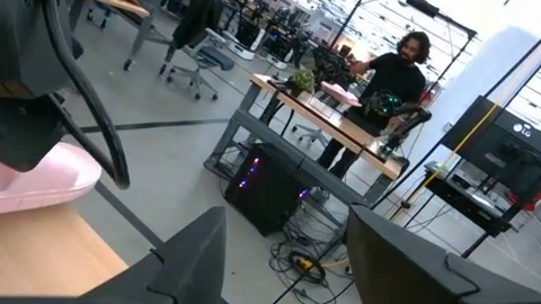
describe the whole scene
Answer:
The view is tilted and shows a bright workshop with a grey floor and a person standing behind a wood-topped bench. A black box with colored lights sits under the bench near a tangle of cables, and there are monitors on the right. Part of a pink container is visible on a wooden surface at the left, with dark gripper jaws at the bottom.
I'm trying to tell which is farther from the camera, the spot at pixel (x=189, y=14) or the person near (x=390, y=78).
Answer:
The spot at pixel (x=189, y=14)
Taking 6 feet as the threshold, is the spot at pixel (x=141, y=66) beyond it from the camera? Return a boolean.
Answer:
True
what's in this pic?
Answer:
A person in dark clothes standing at a workbench in a lab-like room, with dark gripper jaws in the foreground.
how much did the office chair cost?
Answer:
Can't tell from the photo.
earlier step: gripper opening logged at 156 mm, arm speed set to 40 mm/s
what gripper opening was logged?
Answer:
156 mm
